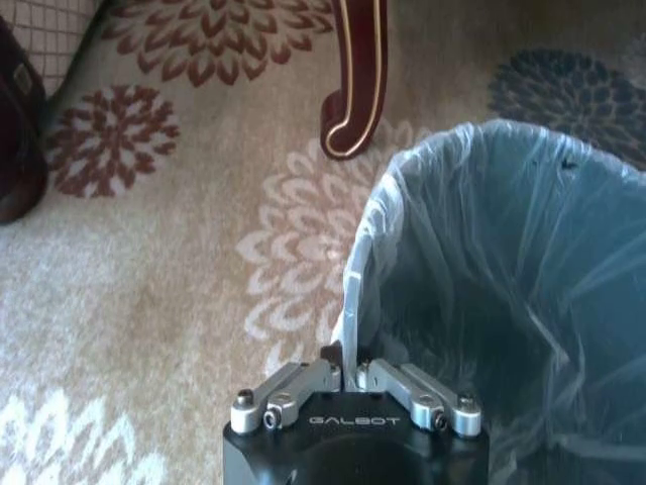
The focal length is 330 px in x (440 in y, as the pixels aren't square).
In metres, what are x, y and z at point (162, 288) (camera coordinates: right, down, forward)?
(-0.250, 0.050, 0.496)

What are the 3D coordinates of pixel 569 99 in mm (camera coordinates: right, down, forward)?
(557, -248, 740)

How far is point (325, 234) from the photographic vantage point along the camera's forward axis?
1.810ft

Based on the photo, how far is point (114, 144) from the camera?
0.64 m

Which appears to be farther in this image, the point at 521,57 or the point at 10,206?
the point at 521,57

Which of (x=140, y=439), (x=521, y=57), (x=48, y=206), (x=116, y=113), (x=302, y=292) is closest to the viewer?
(x=140, y=439)

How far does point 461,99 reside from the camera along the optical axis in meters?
0.71

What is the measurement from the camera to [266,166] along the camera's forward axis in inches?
24.26

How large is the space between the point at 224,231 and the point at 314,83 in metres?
0.34

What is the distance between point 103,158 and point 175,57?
265 millimetres

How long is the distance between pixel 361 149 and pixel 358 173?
0.134ft

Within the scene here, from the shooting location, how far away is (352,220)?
56.4 centimetres

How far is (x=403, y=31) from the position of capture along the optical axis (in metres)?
0.84

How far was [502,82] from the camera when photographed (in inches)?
29.57

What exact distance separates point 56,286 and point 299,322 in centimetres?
37.2

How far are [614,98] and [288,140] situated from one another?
0.75 m

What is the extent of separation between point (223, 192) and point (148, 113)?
24.7 centimetres

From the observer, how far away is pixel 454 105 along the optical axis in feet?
2.30

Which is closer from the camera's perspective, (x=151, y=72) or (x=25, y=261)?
(x=25, y=261)

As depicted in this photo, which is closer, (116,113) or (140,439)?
(140,439)

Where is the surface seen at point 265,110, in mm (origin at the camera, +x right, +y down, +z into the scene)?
(-126, -211, 688)

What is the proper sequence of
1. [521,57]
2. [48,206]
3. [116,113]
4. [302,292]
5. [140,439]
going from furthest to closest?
[521,57], [116,113], [48,206], [302,292], [140,439]

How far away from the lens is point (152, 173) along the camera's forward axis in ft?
1.98
